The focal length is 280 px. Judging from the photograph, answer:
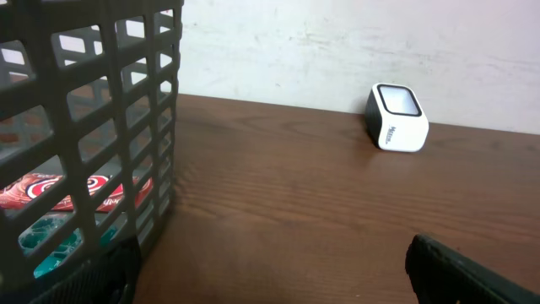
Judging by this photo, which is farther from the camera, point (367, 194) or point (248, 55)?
point (248, 55)

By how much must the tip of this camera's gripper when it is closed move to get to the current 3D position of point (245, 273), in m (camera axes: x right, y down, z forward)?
(-0.024, 0.082, 0.167)

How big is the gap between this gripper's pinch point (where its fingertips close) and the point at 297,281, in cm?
19.1

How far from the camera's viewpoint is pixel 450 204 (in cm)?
38.7

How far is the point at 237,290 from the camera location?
24.7 centimetres

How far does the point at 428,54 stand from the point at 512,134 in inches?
11.83

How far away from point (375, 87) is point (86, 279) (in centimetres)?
53.8

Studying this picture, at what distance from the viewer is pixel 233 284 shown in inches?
9.90

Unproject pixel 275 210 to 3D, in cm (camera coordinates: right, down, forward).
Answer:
(0.4, 7.2, 33.7)

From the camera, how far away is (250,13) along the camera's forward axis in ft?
1.70

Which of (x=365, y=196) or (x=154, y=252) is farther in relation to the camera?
(x=365, y=196)

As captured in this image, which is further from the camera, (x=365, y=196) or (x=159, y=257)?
(x=365, y=196)

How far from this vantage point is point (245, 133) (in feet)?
1.59

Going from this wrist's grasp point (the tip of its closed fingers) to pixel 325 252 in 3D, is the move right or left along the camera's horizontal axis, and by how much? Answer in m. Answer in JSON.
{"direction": "right", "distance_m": 0.058}

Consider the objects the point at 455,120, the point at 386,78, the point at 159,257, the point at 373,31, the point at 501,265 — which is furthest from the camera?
the point at 455,120

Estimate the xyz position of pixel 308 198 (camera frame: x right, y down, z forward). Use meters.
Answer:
(0.048, 0.060, 0.364)

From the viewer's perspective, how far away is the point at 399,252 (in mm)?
304

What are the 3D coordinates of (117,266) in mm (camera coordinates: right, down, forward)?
(-47, 35, 83)

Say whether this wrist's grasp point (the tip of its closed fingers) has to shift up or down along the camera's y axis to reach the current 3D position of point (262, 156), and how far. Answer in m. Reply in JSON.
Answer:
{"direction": "up", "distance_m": 0.027}

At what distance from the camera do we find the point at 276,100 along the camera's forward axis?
1.999 feet

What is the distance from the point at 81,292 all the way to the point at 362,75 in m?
0.60

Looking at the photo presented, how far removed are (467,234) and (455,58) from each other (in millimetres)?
390

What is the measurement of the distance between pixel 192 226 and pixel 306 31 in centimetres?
42.4

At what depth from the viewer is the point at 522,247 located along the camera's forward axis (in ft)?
1.10

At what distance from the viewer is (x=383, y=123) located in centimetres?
47.1

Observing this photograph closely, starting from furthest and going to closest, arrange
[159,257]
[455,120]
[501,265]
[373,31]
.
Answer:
[455,120] → [373,31] → [501,265] → [159,257]

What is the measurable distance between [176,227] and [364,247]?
209mm
